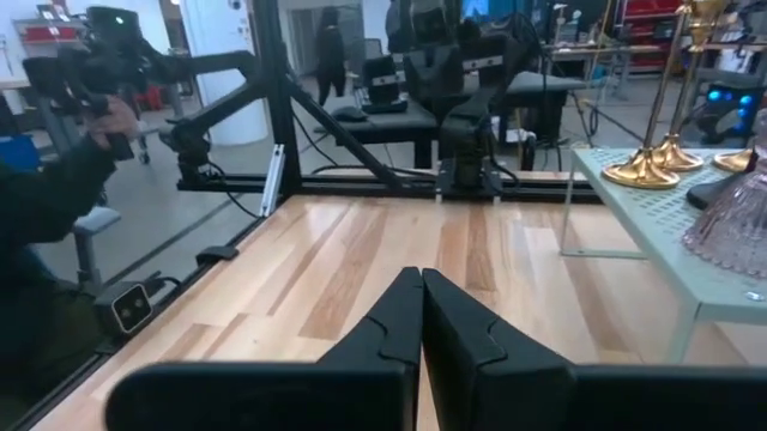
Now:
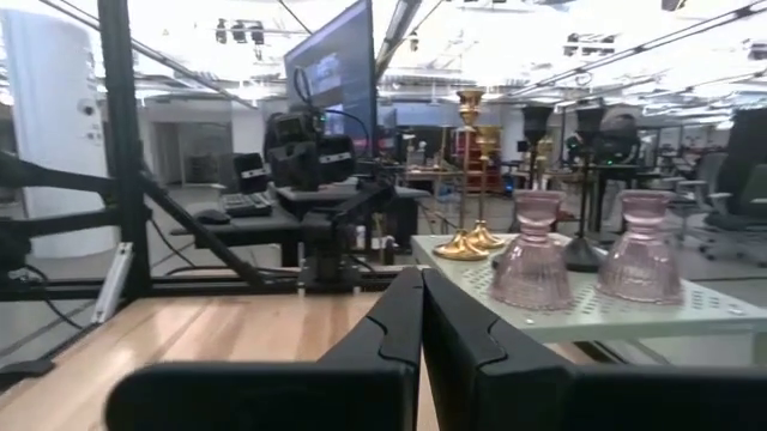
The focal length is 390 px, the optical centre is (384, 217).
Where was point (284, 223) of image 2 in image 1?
[420, 120]
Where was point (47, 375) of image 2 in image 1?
[233, 260]
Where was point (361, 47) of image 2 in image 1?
out of view
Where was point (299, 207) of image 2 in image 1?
[434, 103]
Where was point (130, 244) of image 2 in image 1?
[282, 146]
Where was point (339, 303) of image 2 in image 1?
[478, 212]
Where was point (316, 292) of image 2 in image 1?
[454, 198]
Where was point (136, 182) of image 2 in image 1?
[283, 85]
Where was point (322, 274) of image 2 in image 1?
[460, 180]
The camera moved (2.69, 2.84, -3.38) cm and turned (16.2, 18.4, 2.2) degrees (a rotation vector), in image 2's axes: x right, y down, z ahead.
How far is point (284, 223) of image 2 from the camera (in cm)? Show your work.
Match in image 1: (420, 120)
Lens distortion: small
Corrected for the turn = (420, 120) rotated by (-16.2, -18.4, -2.2) degrees = (291, 233)
Disparity in y = 233 - 223 = 10 px
Pixels from centre = 233 - 217 = 16 px
Depth = (focal length * move down - pixels from centre * move ahead) / disparity = (390 * 2.84 - 16 * (-3.38)) / 10 = (1107.6 - (-54.08)) / 10 = 1161.68 / 10 = 116.2 cm
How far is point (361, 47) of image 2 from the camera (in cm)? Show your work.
Match in image 1: out of view, so can't triangulate
Depth ≈ 103.7 cm
